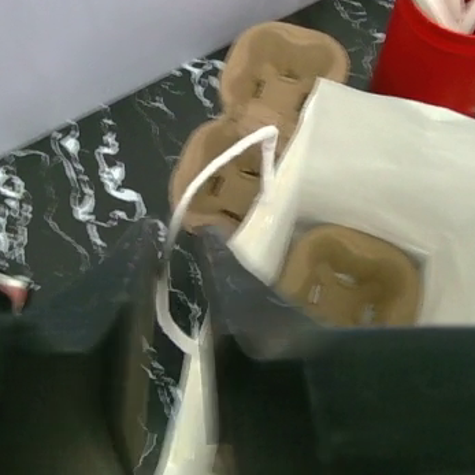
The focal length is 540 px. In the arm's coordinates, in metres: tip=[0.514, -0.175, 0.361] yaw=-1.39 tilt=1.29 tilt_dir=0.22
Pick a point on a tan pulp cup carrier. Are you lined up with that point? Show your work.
Tan pulp cup carrier: at (347, 277)
Where the gripper would land if lowered straight down: (236, 351)
Offset right in the image ≈ 0.096 m
Offset up in the image ≈ 0.057 m
Image right, in the arm's axes = (cos(yaw), sin(yaw)) = (cos(-1.39), sin(-1.39)) = (0.180, -0.984)
Image up, in the arm's axes = (-sin(yaw), cos(yaw)) = (0.984, 0.180)
Move = offset right × image right + offset up × image up = 0.096 × (0.180, -0.984) + 0.057 × (0.984, 0.180) = (0.073, -0.084) m
New position = tip + move = (0.514, -0.175) + (0.073, -0.084) = (0.587, -0.259) m
Length of the move = √(0.073² + (-0.084)²) = 0.111 m
Lined up (within 0.02 m)? 0.111 ≥ 0.02, so no
